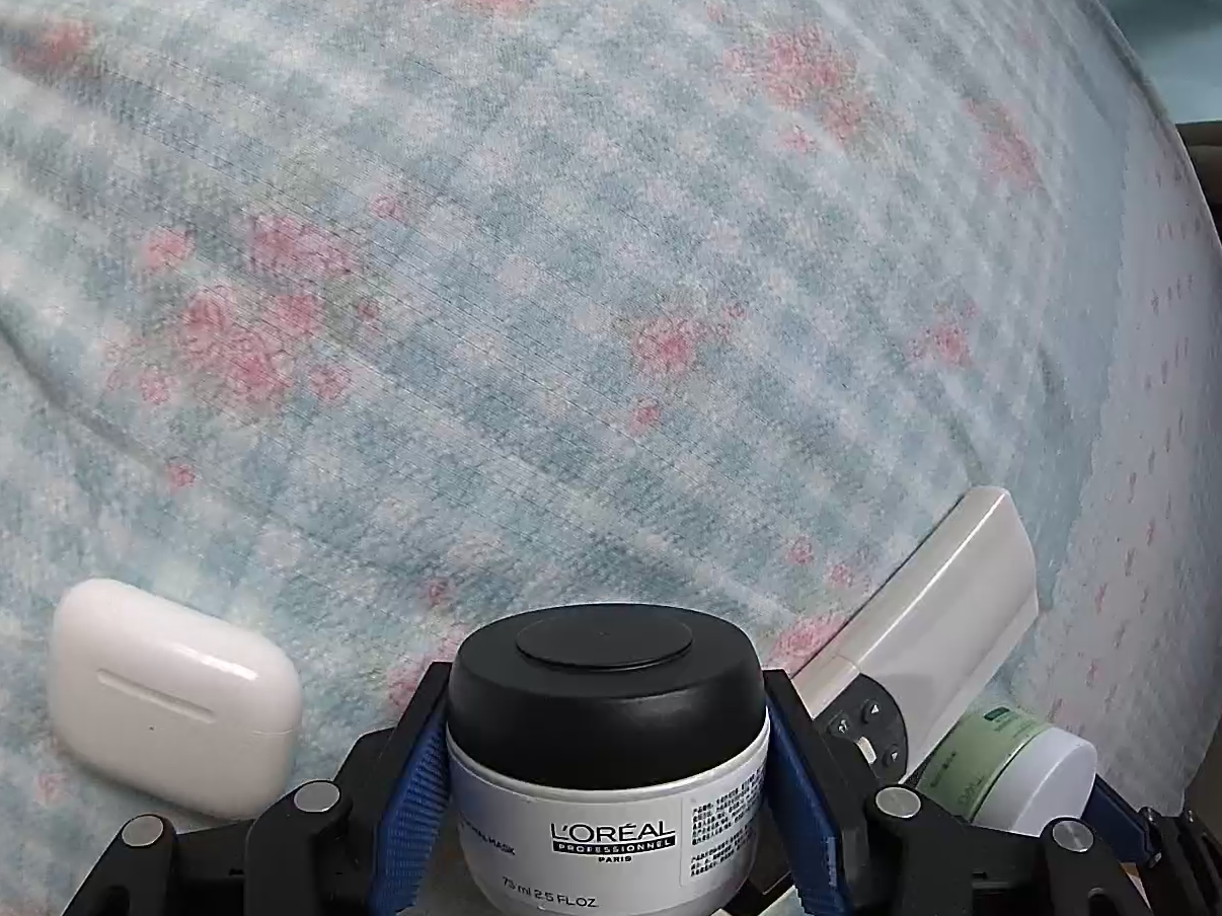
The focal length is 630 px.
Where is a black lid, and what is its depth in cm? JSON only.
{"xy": [601, 696], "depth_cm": 8.1}
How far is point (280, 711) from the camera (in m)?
0.10
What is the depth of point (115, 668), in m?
0.09
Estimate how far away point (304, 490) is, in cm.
11.2
